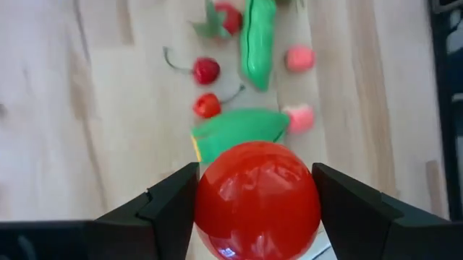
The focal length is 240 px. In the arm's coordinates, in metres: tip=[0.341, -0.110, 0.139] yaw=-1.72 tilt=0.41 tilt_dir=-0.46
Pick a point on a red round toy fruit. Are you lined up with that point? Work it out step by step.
Red round toy fruit: at (257, 198)
Spot straight below the gripper: (255, 174)
Offset right in the image ~ -0.005 m
Offset up in the image ~ -0.005 m
Image right, in the arm's axes = (cos(yaw), sin(yaw)) = (cos(-1.72), sin(-1.72)) = (-0.149, -0.989)
Image up, in the arm's axes = (-sin(yaw), cos(yaw)) = (0.989, -0.149)
Move = offset right * image right + offset up * image up = -0.005 * (-0.149, -0.989) + (-0.005) * (0.989, -0.149) = (-0.004, 0.006) m
New position = tip + move = (0.341, -0.110) + (-0.004, 0.006) = (0.337, -0.104) m
Distance to move = sqrt((-0.004)**2 + 0.006**2) = 0.007 m
Lined up (within 0.02 m)? 0.007 < 0.02, so yes
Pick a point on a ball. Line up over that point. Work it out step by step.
Ball: at (210, 202)
Spot straight below the gripper: (255, 174)
Offset right in the image ~ -0.022 m
Offset up in the image ~ -0.007 m
Image right, in the arm's axes = (cos(yaw), sin(yaw)) = (cos(-1.72), sin(-1.72)) = (-0.149, -0.989)
Image up, in the arm's axes = (-sin(yaw), cos(yaw)) = (0.989, -0.149)
Move = offset right * image right + offset up * image up = -0.022 * (-0.149, -0.989) + (-0.007) * (0.989, -0.149) = (-0.004, 0.023) m
New position = tip + move = (0.341, -0.110) + (-0.004, 0.023) = (0.337, -0.087) m
Distance to move = sqrt((-0.004)**2 + 0.023**2) = 0.023 m
Already lined up (within 0.02 m)? 0.023 >= 0.02, so no
